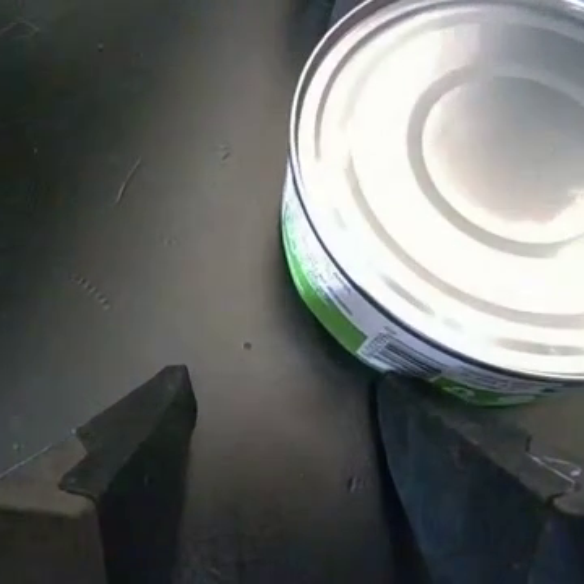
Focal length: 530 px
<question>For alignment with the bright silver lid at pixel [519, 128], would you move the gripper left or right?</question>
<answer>Right.</answer>
